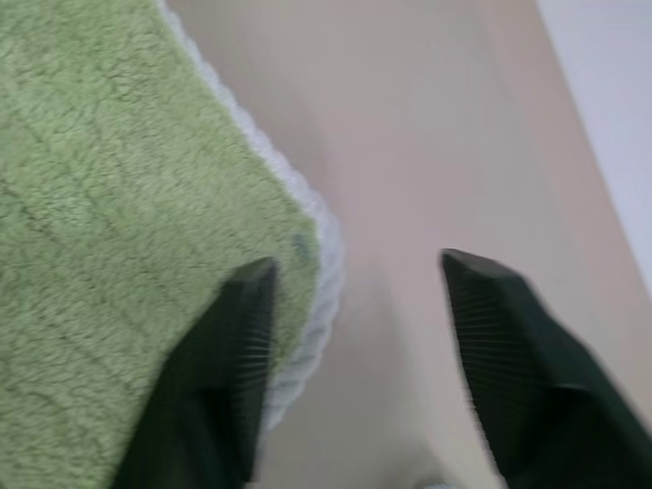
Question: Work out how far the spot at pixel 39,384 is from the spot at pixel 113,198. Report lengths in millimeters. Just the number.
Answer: 46

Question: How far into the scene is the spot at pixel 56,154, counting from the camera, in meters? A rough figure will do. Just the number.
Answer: 0.10

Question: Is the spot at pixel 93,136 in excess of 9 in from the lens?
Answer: no

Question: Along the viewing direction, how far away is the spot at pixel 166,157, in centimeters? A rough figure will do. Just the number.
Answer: 11

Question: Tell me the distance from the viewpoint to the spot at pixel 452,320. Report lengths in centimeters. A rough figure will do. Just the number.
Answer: 9

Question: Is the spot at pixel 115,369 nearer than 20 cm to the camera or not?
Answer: yes

